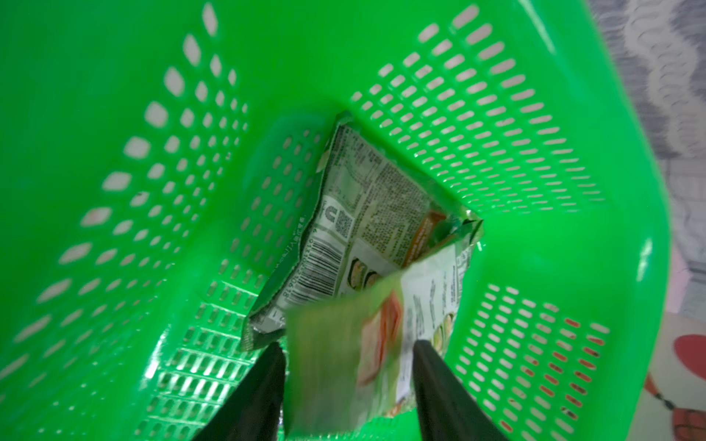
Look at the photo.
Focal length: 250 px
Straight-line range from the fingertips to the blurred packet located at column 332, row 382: 1.7 cm.
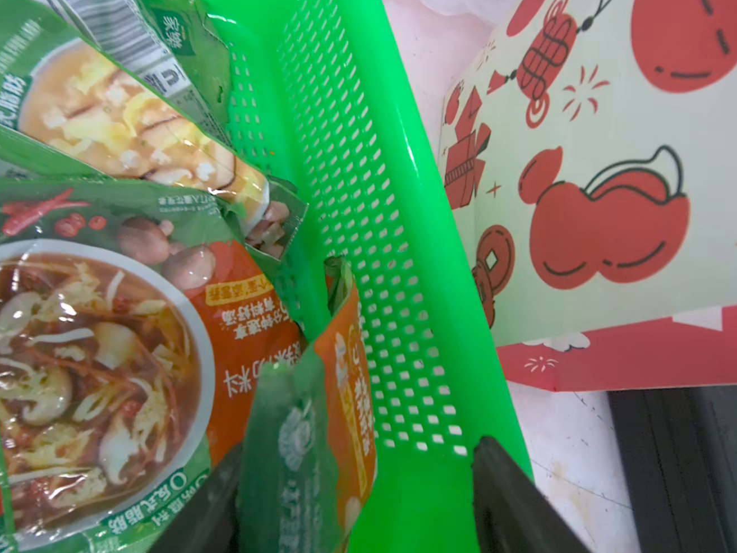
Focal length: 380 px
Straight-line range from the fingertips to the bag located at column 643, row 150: 12.8 cm.
